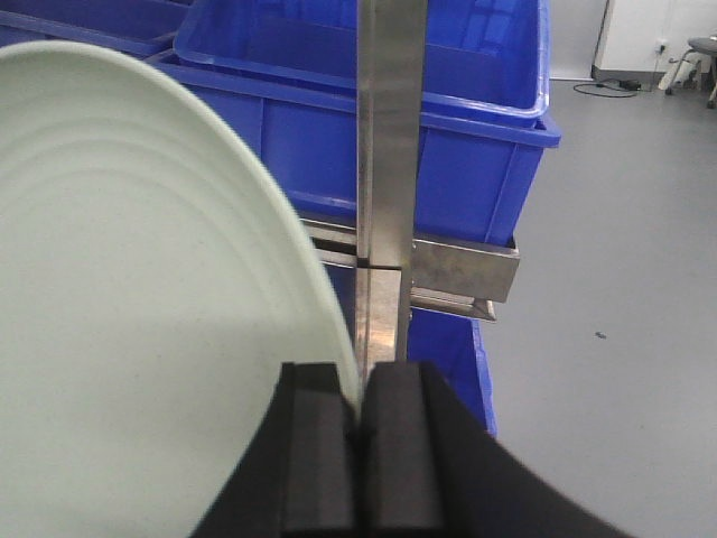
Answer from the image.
The estimated distance from the green plate at pixel (134,303) to the point at (453,149) is 50 cm.
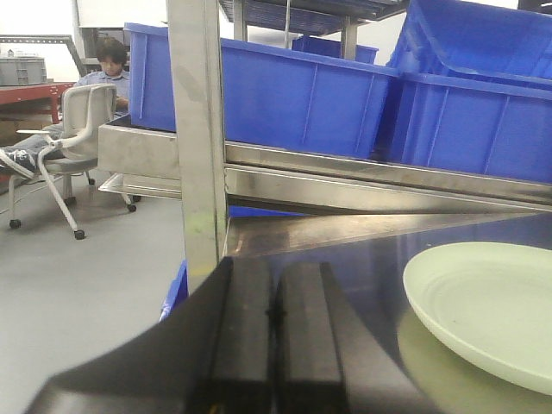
The estimated distance from the point at (246,351) to the point at (140,273) is 207 cm.
